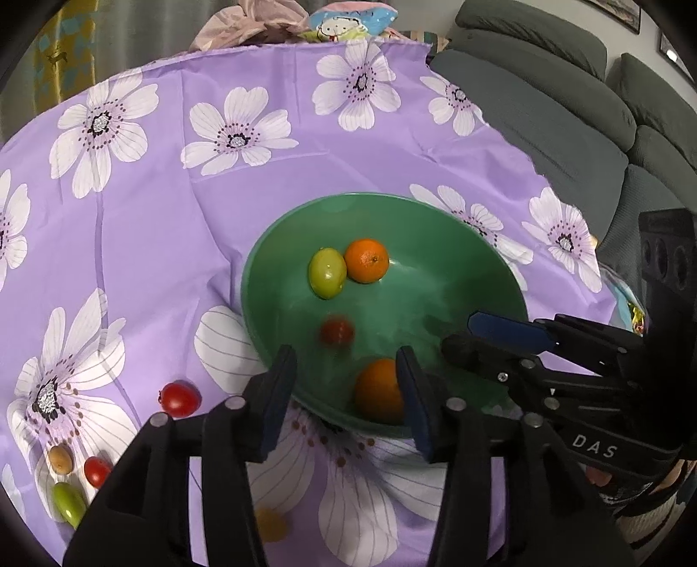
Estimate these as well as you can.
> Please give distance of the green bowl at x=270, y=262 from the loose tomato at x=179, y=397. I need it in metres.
Just about 0.124 meters.
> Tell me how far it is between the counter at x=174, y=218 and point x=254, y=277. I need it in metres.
0.216 meters
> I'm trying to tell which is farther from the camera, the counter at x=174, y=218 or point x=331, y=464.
The counter at x=174, y=218 is deeper.
